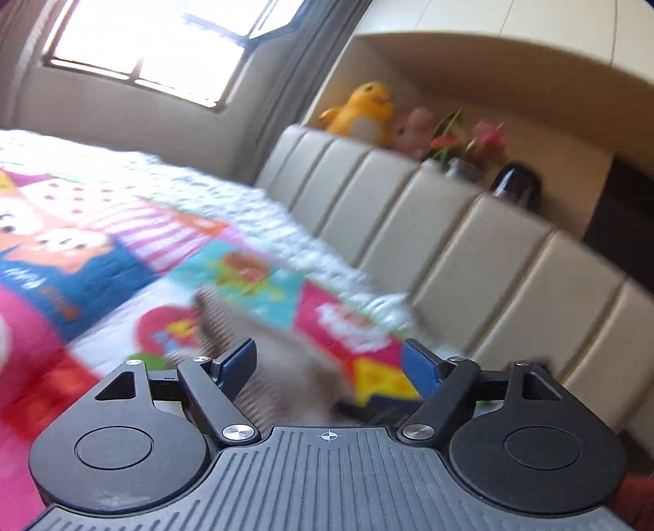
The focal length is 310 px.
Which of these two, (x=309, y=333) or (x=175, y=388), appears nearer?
(x=175, y=388)

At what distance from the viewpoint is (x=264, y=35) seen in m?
1.391

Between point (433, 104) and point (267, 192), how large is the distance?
95.3 centimetres

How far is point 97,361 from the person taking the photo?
7.26 inches

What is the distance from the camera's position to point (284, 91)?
1677 mm

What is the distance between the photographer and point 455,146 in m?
0.779

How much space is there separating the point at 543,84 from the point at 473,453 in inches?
47.14

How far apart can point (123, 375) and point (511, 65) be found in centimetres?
121.7

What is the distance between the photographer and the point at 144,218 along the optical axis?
0.437 metres

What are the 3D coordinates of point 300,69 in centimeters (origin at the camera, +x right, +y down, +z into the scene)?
(-19.0, -129.2, 163.8)

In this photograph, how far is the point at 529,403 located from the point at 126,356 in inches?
10.66

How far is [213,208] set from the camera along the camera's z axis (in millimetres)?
669

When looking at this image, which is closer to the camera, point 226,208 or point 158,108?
point 226,208

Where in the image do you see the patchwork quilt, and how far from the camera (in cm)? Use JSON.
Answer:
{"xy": [81, 261], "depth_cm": 24.9}

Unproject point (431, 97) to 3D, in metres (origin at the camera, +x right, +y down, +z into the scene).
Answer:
(0.519, -0.897, 1.326)

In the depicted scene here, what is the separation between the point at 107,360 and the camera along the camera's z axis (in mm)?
192

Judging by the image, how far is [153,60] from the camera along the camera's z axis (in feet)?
4.197

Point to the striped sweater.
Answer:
(282, 380)

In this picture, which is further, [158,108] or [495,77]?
[158,108]
